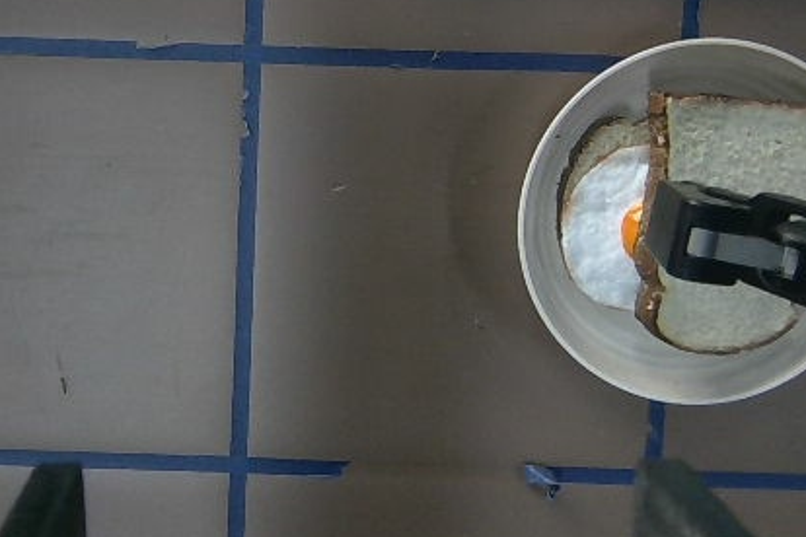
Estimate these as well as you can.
wrist camera vertical offset from the tool axis to the bread near (x=746, y=146)
Measure in millimeters. Format: JSON Positive means down.
Answer: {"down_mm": -32}
The gripper needs to line up with the bread near (x=746, y=146); what side-to-side move does that take, in millimeters? Format: JSON Positive means right.
Answer: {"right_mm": 227}
Tell me how much farther the gripper must advance to line up with the bread near (x=746, y=146). Measure in millimeters. Format: JSON
Answer: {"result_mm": 307}
